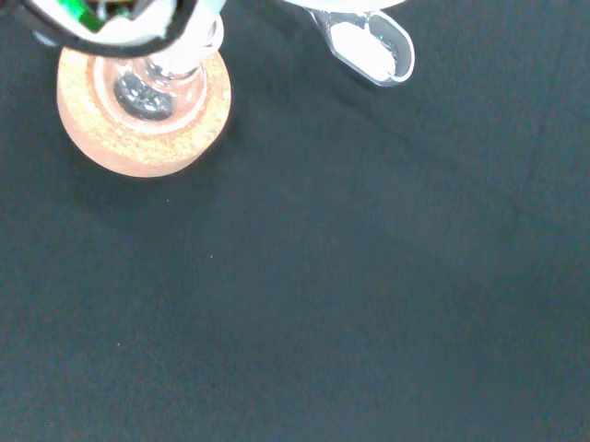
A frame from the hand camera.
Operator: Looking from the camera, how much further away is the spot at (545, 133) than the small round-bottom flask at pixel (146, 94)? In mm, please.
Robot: About 148 millimeters.
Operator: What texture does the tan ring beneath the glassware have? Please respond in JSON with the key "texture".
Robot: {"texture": "speckled and grainy"}
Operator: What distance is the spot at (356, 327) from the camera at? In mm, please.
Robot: About 322 millimeters.
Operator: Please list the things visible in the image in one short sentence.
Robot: The image shows a clear glass vessel on a cork ring, part of a transparent scoop-like item holding something white, a white object cut off at the top edge, and a dark object with a green part in the upper left corner, all over a dark surface.
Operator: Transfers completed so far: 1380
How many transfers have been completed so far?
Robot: 1380 transfers
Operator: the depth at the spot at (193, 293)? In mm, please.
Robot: About 286 millimeters.
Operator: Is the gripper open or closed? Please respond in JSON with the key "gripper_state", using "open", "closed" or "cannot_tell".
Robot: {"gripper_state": "cannot_tell"}
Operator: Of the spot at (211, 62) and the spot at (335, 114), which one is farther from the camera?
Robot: The spot at (335, 114).
